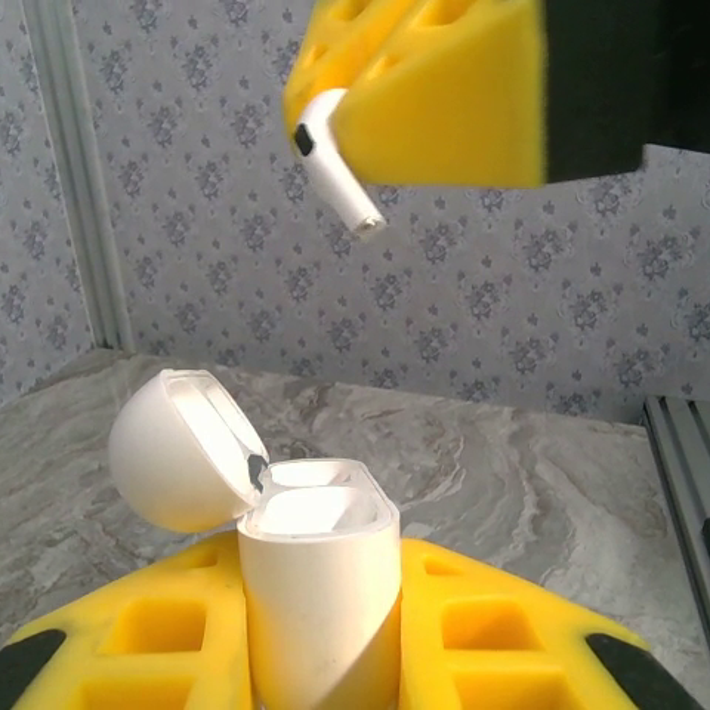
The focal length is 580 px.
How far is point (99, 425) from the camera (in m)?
0.650
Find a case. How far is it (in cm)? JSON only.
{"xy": [317, 592], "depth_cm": 6.5}
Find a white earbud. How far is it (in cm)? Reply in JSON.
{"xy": [335, 176], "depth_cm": 9.4}
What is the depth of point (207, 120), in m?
0.722
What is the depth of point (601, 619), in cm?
6.5
